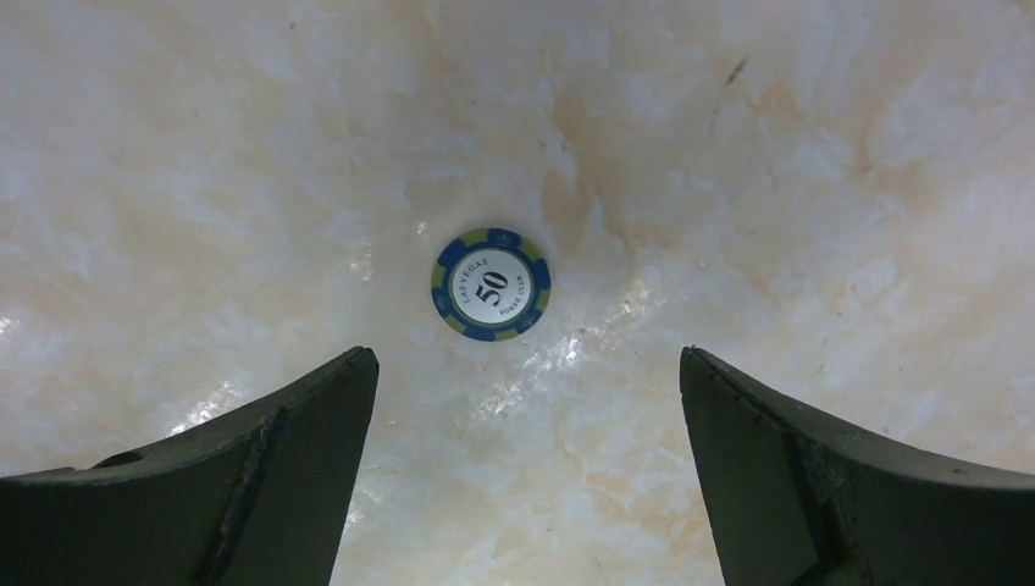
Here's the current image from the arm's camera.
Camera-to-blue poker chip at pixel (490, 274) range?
I'd say 176 mm.

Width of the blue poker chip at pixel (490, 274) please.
Around 40 mm across.

